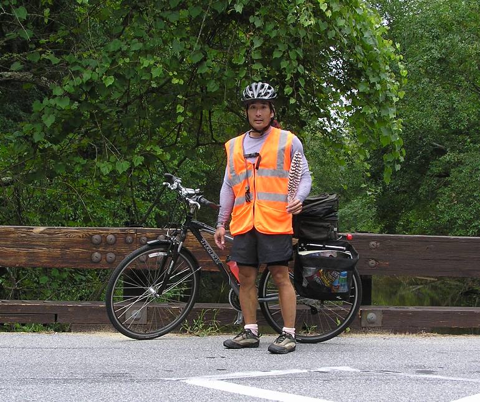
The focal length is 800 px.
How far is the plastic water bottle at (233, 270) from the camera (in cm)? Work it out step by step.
Opposite edges: (227, 257), (239, 281)
True span ≈ 22.3 cm
Span in the image = √((239 − 227)² + (281 − 257)²) = 27 px
Depth = focal length × true span / span in the image = 800 × 22.3 / 27 = 660.7 cm
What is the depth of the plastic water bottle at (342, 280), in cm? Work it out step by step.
Opposite edges: (343, 271), (343, 293)
True span ≈ 17.2 cm
Span in the image = 293 − 271 = 22 px
Depth = focal length × true span / span in the image = 800 × 17.2 / 22 = 625.5 cm
